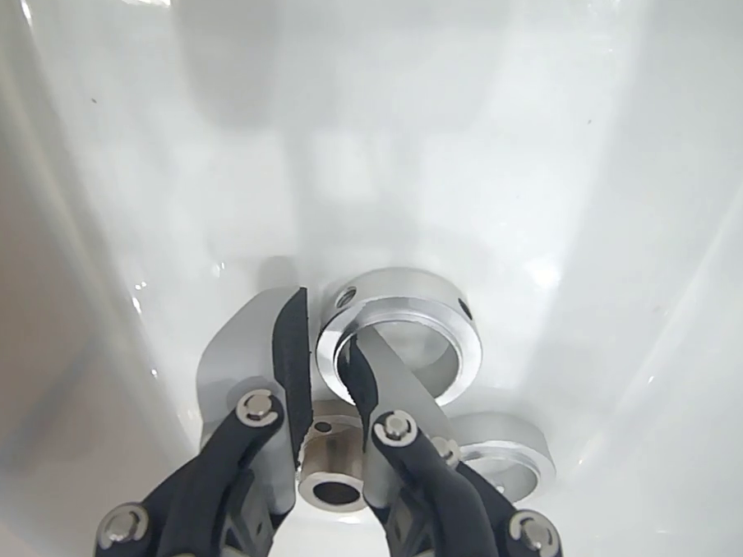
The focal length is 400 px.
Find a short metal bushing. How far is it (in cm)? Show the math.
Position in the image: (328, 482)
Edges: (327, 400), (333, 513)
Span in the image = √((333 - 327)² + (513 - 400)²) = 113 px
True span ≈ 4.6 cm
Depth = focal length · true span / span in the image = 400 · 4.6 / 113 = 16.3 cm
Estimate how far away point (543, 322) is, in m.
0.120
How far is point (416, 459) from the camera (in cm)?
8.2
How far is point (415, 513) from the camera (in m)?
0.076
